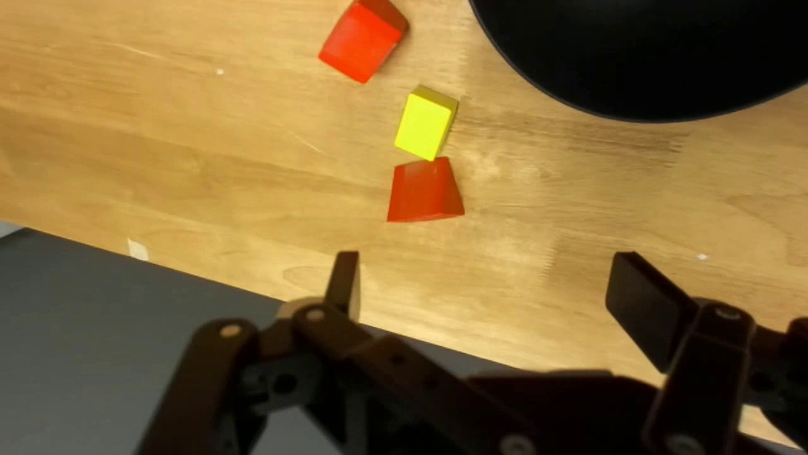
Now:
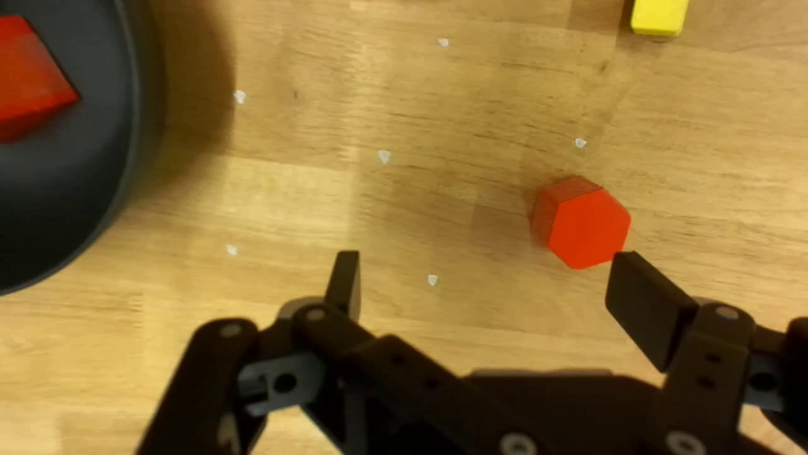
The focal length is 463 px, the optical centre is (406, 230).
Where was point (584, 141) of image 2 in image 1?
out of view
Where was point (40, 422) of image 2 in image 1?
[541, 241]
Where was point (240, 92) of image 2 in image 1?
out of view
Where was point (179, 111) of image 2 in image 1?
out of view
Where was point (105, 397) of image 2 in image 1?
[608, 227]
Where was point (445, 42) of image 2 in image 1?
out of view
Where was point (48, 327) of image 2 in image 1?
[582, 161]
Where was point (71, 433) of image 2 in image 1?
[565, 254]
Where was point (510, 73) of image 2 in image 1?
out of view
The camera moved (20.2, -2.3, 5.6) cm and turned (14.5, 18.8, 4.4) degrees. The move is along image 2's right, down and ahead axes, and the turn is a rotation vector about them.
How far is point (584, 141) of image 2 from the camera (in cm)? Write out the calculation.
Match in image 1: out of view, so can't triangulate
Estimated depth ~ 22.3 cm
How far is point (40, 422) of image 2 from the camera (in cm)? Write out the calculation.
Match in image 1: (541, 241)
Lens distortion: small
With the camera's turn undone = (541, 241) rotated by (-14.5, -18.8, -4.4) degrees = (392, 355)
Disparity in x = 392 - 40 = 352 px
Pixels from centre = 392 - 406 = -14 px
Depth = (focal length * move right - pixels from centre * move ahead) / disparity = (463 * 20.2 - (-14) * 5.6) / 352 = (9352.6 - (-78.4)) / 352 = 9431 / 352 = 26.8 cm
